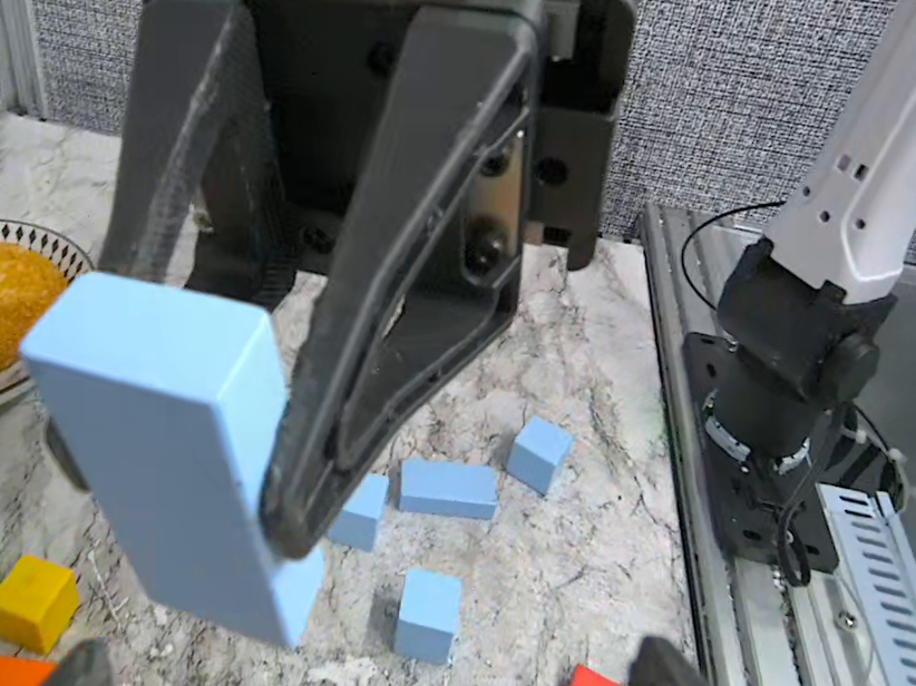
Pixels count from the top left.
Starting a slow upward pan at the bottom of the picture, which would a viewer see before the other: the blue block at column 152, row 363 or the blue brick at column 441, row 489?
The blue brick
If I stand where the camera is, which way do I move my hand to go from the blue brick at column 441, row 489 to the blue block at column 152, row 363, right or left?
Left
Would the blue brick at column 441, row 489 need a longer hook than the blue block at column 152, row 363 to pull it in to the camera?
Yes
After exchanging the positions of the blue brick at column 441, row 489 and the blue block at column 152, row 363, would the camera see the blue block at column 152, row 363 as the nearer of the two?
No
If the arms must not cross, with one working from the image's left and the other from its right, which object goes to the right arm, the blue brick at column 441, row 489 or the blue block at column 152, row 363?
The blue brick
